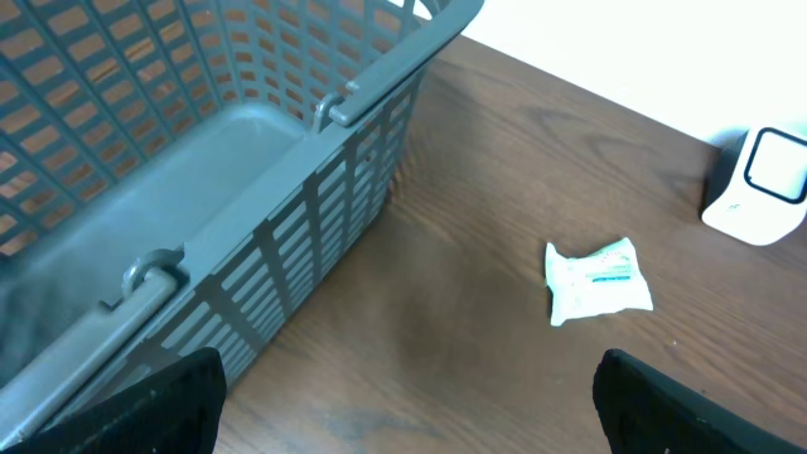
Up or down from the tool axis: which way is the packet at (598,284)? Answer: down
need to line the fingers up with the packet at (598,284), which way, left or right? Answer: right
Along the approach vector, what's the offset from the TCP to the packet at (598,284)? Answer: 11.5 inches
